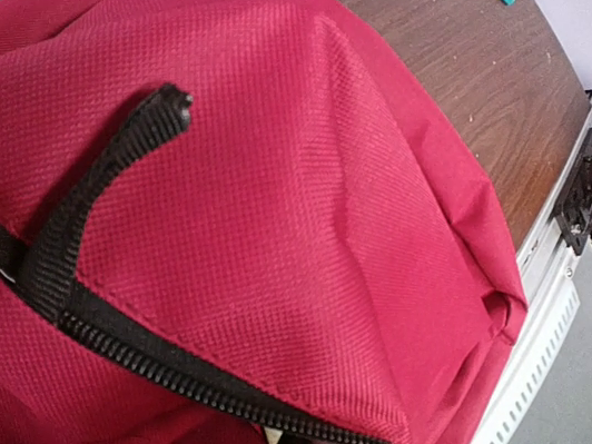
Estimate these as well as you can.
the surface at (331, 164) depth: 10 centimetres
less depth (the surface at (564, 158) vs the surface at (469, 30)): the surface at (469, 30)
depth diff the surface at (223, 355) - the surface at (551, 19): -33 centimetres
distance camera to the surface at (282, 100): 8 centimetres
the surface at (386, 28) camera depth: 25 centimetres
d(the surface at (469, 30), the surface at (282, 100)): 31 centimetres
